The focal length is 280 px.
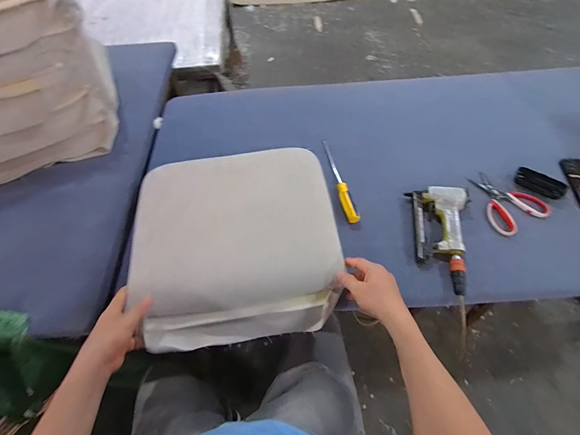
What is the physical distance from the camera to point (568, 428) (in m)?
0.975

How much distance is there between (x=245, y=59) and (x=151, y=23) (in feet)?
3.159

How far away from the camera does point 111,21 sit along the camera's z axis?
1.494 metres

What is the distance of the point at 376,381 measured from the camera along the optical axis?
113.7 cm

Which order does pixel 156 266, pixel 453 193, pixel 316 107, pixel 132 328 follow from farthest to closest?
pixel 316 107 → pixel 453 193 → pixel 156 266 → pixel 132 328

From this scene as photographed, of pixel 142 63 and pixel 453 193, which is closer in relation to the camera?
pixel 453 193

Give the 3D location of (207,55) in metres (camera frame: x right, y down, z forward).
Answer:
(-0.374, -0.736, 1.285)

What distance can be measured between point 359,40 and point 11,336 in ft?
9.445

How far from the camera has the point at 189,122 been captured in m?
0.915

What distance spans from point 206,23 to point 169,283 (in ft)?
4.571

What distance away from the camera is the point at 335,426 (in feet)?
1.618

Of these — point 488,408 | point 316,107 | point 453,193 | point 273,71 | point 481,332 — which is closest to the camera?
point 453,193

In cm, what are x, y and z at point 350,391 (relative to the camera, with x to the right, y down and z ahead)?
(11.7, 33.9, 55.2)

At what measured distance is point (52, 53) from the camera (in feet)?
2.118

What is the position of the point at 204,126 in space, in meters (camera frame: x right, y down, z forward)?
(-0.278, -0.296, 0.921)

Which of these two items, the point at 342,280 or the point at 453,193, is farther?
the point at 453,193

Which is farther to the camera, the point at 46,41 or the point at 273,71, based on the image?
the point at 273,71

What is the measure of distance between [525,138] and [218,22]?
1.441 metres

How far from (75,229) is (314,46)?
252.7 centimetres

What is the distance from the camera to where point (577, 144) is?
2.536ft

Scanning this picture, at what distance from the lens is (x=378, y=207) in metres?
0.699

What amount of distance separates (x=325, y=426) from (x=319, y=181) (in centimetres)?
47.8

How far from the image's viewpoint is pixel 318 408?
0.512 m
